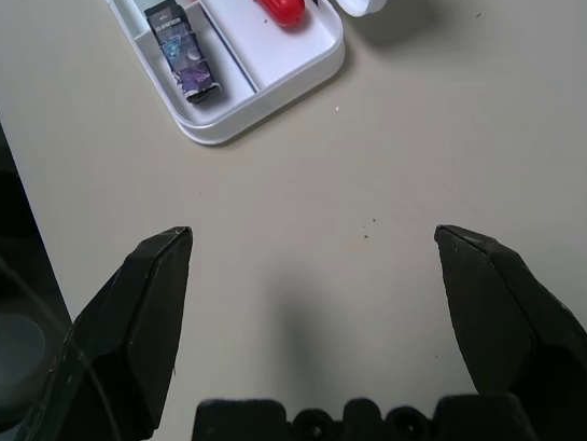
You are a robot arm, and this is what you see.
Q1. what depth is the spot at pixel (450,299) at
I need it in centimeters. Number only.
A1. 11.1

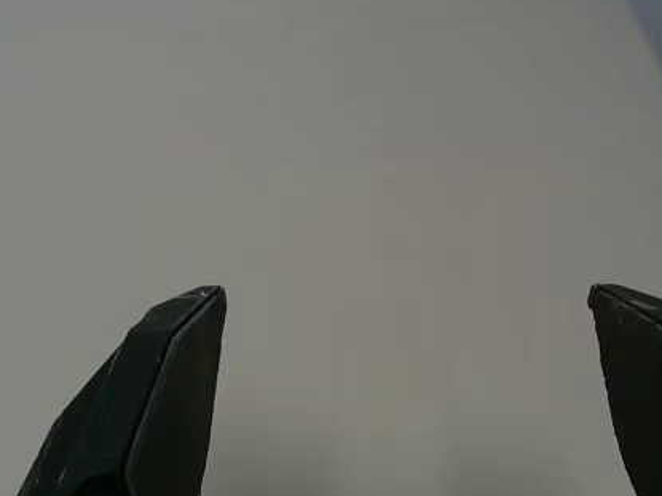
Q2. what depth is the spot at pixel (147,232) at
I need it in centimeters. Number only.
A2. 24.9

